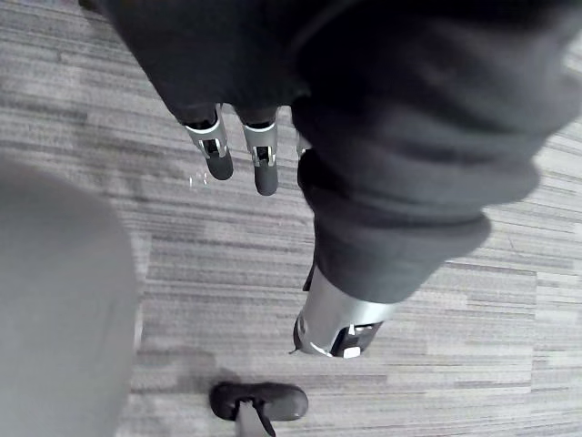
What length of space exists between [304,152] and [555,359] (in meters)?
0.992

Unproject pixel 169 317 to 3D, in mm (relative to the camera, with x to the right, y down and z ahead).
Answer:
(-229, 160, 490)

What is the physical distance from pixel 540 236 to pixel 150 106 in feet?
3.114

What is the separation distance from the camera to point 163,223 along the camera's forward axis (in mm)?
490

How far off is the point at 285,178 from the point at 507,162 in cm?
47.8

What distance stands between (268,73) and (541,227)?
89.5cm

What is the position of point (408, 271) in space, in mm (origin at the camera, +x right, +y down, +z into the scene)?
(41, 17, 103)

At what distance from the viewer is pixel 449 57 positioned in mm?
67

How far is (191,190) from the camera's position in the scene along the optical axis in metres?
0.502

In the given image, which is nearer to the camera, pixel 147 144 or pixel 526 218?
pixel 147 144

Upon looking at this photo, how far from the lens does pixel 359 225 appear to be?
0.262 ft

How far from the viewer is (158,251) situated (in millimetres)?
487

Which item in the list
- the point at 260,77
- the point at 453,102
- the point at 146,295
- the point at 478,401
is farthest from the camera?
the point at 478,401

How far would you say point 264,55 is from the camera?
0.283 feet

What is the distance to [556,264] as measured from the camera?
0.726m

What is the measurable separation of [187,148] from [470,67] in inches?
20.14

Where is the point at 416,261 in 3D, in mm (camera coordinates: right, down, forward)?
(42, 12, 97)

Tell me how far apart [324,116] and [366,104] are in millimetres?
12

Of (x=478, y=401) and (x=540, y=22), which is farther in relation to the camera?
(x=478, y=401)

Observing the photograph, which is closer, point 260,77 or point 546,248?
point 260,77

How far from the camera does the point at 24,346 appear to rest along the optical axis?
11.7cm

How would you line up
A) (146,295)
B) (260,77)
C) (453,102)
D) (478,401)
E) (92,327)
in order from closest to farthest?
(453,102) < (260,77) < (92,327) < (146,295) < (478,401)

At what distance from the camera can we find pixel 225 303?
0.513m
